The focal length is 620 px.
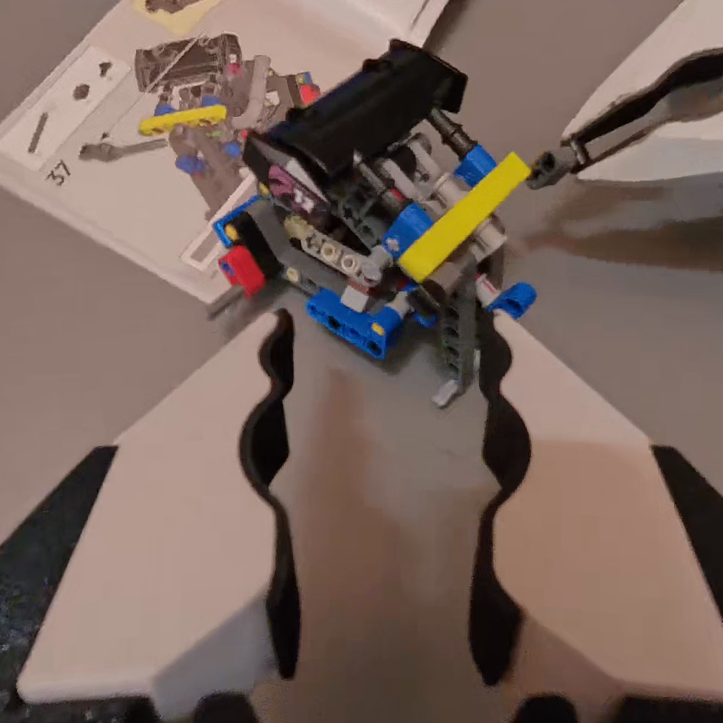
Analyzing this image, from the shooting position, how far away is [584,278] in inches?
9.28

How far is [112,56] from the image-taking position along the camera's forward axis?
240 mm

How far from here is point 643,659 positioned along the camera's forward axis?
0.06 metres

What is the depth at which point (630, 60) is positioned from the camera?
0.593ft

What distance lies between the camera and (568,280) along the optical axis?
0.769 ft

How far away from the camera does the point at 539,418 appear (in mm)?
99

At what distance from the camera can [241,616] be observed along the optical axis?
69 millimetres

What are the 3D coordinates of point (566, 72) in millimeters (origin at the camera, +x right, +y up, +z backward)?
(95, 131, -282)

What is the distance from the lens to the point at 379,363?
0.693ft

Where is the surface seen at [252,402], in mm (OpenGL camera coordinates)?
(-18, -7, -103)

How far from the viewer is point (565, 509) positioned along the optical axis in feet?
0.27
